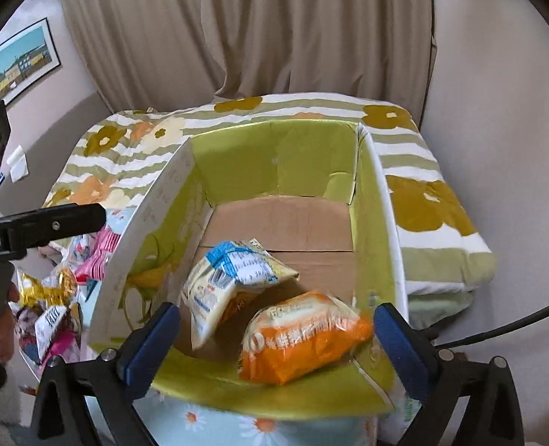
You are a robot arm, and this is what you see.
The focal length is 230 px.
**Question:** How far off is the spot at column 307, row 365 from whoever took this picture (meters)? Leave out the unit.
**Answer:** 0.153

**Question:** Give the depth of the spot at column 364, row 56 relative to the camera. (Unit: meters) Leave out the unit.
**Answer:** 0.956

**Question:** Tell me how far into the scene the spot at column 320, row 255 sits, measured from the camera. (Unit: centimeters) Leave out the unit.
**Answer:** 28.8

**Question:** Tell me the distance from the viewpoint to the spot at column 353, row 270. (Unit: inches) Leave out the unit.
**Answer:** 10.4

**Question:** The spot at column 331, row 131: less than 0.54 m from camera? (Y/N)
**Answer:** Y

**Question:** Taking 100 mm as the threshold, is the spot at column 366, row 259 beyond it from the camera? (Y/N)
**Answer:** Y

